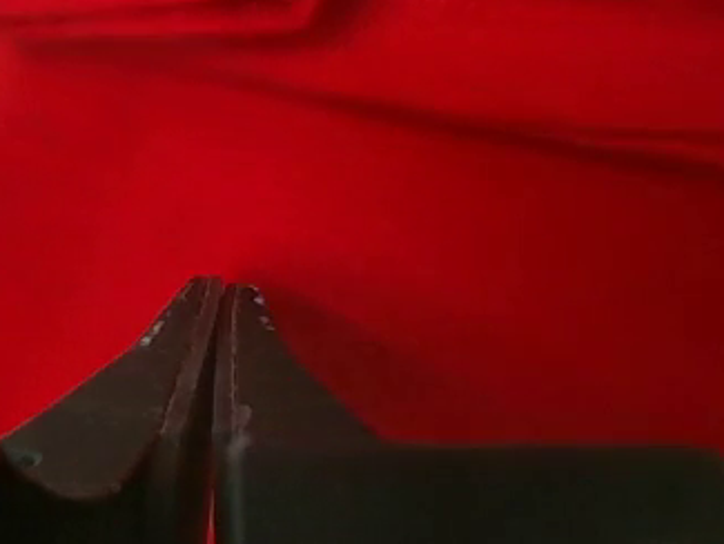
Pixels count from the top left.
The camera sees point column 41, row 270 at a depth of 19.4 centimeters.
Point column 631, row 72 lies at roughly 12.7 centimeters from the camera.
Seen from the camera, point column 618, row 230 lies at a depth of 13.8 centimeters.
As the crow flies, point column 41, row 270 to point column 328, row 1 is 9.7 centimeters.
